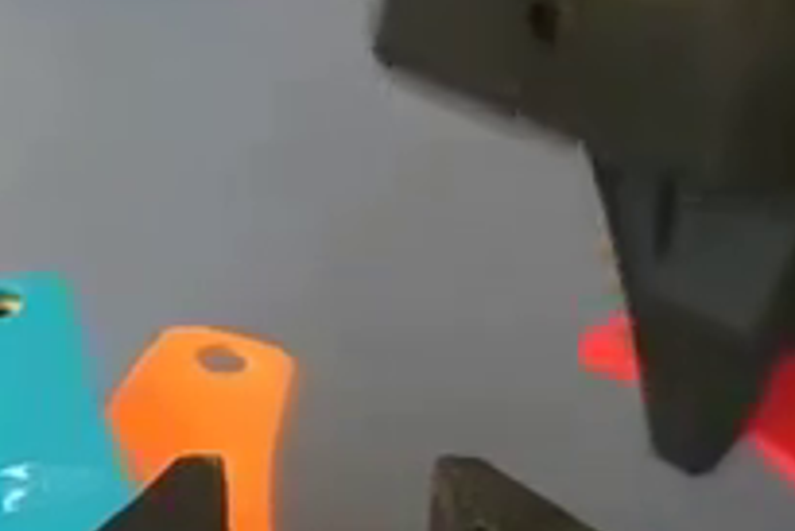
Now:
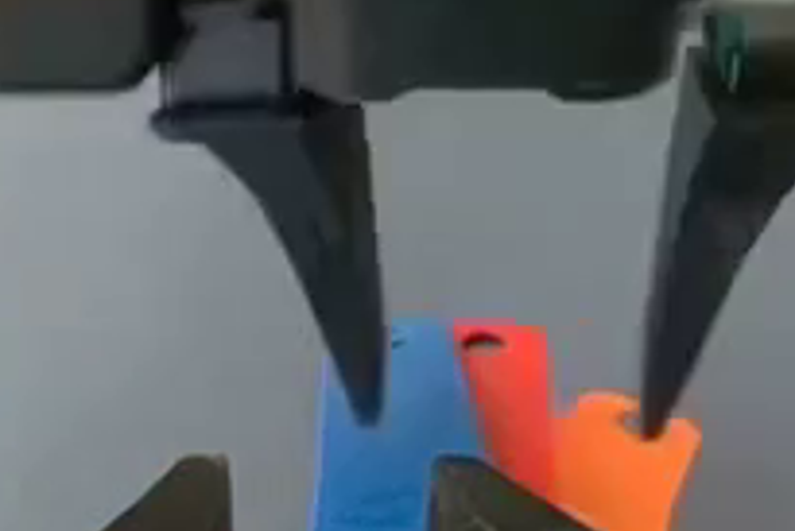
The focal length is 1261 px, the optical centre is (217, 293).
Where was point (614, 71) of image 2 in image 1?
moved
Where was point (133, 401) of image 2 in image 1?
out of view
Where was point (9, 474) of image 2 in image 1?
out of view
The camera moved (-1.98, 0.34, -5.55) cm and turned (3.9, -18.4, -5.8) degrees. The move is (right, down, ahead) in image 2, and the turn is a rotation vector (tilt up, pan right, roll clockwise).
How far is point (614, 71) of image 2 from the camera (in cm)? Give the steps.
In image 1: it moved, so can't triangulate
Depth ≈ 15.6 cm
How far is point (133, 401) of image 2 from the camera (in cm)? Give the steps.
In image 1: out of view, so can't triangulate
Depth ≈ 38.1 cm
